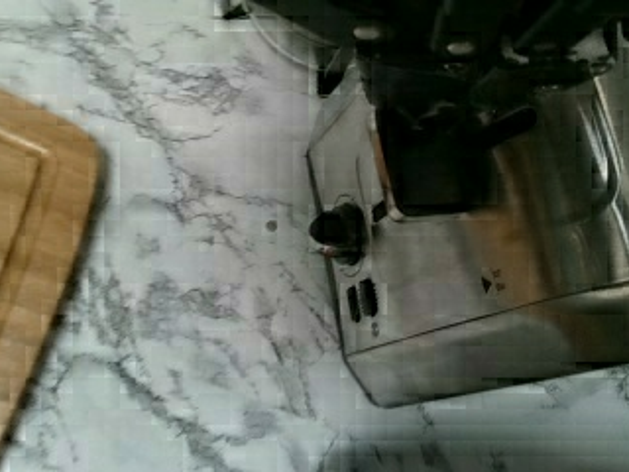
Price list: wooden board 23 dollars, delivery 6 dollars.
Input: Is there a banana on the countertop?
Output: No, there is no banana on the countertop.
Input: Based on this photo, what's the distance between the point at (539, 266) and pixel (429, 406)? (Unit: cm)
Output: 17.1 cm
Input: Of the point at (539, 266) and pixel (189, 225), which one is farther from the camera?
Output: Pixel (189, 225)
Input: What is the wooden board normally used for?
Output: Cutting or serving food.
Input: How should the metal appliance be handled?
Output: Make sure it is off and cool, then grip its body firmly without pulling on the knob.
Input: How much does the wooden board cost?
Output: The wooden board costs 23 dollars.
